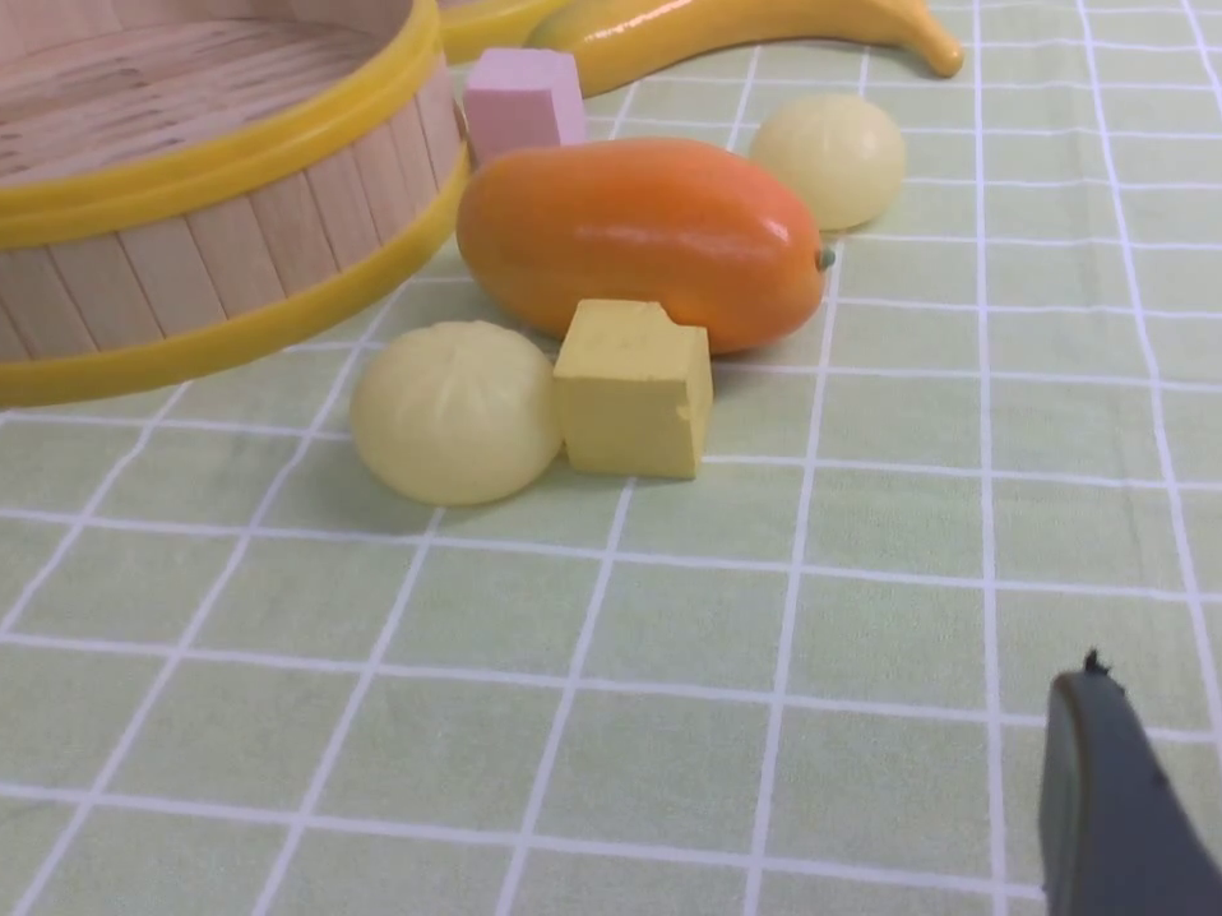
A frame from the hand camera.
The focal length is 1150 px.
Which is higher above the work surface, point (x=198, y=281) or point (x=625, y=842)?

Point (x=198, y=281).

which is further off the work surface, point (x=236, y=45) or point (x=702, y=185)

Point (x=702, y=185).

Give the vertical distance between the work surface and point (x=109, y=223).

About 53 mm.

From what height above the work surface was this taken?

About 209 mm.

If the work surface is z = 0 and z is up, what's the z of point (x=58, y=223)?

About 56 mm.

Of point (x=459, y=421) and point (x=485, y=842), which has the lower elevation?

Point (x=485, y=842).

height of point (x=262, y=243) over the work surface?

About 35 mm.

